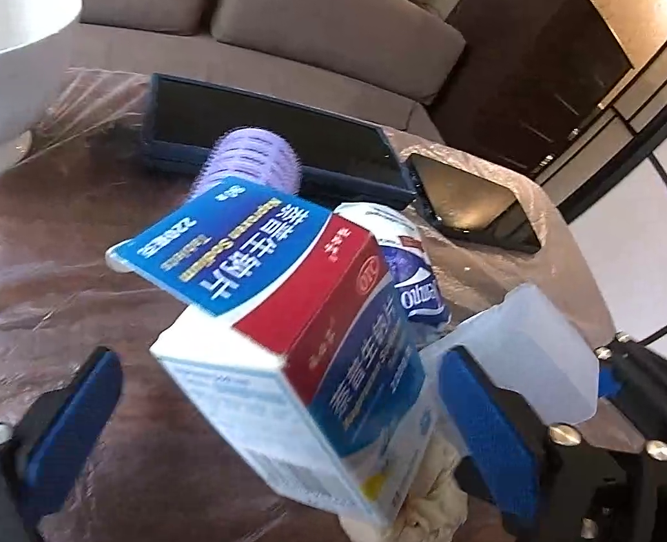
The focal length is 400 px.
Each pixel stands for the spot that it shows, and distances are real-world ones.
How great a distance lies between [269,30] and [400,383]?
1193 mm

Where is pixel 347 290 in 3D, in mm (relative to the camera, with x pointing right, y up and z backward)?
(3, -4, -82)

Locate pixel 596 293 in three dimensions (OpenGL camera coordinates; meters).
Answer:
(0.297, -0.029, -0.372)

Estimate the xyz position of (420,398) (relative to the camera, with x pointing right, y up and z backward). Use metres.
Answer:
(0.026, -0.037, -0.111)

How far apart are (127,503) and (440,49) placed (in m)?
1.515

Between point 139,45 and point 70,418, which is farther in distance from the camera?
point 139,45

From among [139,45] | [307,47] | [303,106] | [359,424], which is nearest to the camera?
[359,424]

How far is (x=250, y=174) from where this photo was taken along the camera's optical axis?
5.18 inches

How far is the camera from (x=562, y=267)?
13.53 inches

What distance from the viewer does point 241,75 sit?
968mm

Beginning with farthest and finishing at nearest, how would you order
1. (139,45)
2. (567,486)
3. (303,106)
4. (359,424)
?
(139,45) → (303,106) → (359,424) → (567,486)

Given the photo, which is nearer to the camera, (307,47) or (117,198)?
(117,198)

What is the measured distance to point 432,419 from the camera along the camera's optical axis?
119 millimetres

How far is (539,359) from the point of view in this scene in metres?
0.111

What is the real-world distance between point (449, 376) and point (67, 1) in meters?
0.187

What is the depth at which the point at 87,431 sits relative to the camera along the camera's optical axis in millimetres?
76

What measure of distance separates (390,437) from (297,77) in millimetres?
1186

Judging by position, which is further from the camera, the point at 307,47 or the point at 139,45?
the point at 307,47

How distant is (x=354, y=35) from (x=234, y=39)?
387 mm

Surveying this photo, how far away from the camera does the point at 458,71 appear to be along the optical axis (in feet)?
4.635

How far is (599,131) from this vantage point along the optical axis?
1.239 meters

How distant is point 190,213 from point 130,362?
63 millimetres

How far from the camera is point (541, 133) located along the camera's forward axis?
1.589 m
